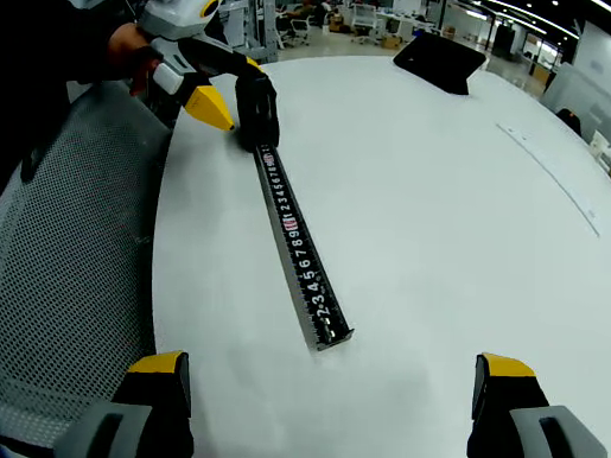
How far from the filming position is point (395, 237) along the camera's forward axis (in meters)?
0.20

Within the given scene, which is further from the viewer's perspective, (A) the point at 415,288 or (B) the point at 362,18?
(B) the point at 362,18

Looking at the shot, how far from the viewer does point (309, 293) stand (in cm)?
16.5

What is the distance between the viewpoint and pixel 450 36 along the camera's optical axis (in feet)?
11.12

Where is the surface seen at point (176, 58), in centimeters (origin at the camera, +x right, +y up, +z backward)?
(-13.5, 16.9, -18.6)

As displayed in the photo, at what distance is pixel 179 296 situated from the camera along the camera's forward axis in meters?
0.18

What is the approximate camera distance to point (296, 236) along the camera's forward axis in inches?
7.78

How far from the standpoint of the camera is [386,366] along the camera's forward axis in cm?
14.2

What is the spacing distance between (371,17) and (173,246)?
4.53 metres

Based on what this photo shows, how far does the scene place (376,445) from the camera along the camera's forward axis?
110 millimetres

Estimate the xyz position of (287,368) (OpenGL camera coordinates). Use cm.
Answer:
(-1.3, -9.0, -14.6)

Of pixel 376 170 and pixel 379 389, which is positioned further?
pixel 376 170

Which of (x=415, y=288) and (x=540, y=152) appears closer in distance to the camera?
(x=415, y=288)

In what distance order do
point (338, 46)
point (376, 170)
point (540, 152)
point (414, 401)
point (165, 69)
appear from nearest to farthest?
point (414, 401)
point (165, 69)
point (376, 170)
point (540, 152)
point (338, 46)

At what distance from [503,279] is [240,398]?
23.2 cm

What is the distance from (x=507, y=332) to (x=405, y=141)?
0.796 ft

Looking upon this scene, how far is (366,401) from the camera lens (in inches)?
5.10

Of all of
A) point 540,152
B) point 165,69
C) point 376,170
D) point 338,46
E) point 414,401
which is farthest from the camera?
point 338,46

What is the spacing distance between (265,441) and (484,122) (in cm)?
51.6

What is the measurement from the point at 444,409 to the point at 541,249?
203 mm

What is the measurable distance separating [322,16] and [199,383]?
5.42 metres

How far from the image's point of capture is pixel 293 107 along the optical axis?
1.109 feet

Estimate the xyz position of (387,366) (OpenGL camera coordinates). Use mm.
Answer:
(52, -91, -142)
